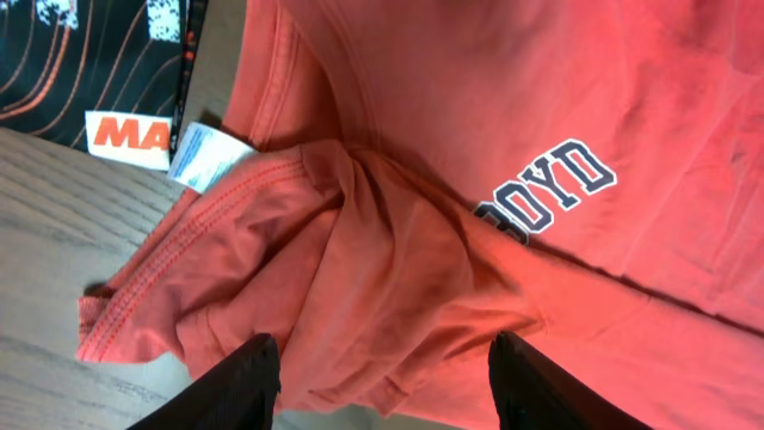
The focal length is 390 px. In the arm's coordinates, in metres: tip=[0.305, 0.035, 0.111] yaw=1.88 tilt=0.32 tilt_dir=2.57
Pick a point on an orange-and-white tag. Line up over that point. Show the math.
Orange-and-white tag: pixel (128, 136)
Where the gripper would land: (331, 235)
Error right in the picture ≈ -0.086 m
Error up in the picture ≈ 0.047 m
Picture right, in the arm's axes = (cos(yaw), sin(yaw)) = (cos(1.88), sin(1.88)) = (-0.304, 0.953)
Picture up, in the arm's axes = (-sin(yaw), cos(yaw)) = (-0.953, -0.304)
Move = error right · picture right + error up · picture up = -0.086 · (-0.304, 0.953) + 0.047 · (-0.953, -0.304) = (-0.019, -0.096) m
Goal = tip + move = (0.305, 0.035) + (-0.019, -0.096) = (0.286, -0.061) m
Distance to move = √((-0.019)² + (-0.096)²) = 0.098 m
Lined up before moving (within 0.02 m)? 0.098 ≥ 0.02, so no
